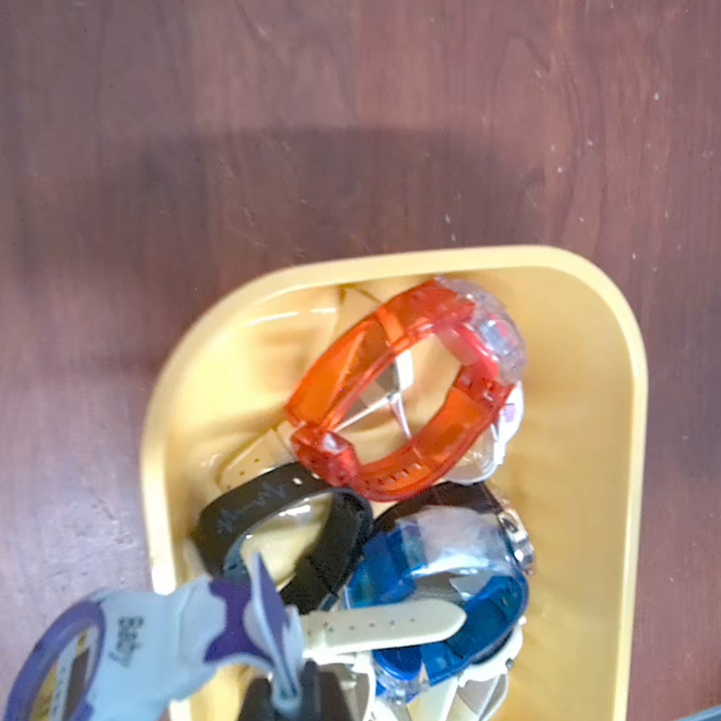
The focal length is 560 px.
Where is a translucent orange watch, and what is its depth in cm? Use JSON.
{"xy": [450, 309], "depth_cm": 18.2}
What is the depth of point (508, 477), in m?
0.251
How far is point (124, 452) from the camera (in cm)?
20.9
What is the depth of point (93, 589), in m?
0.215
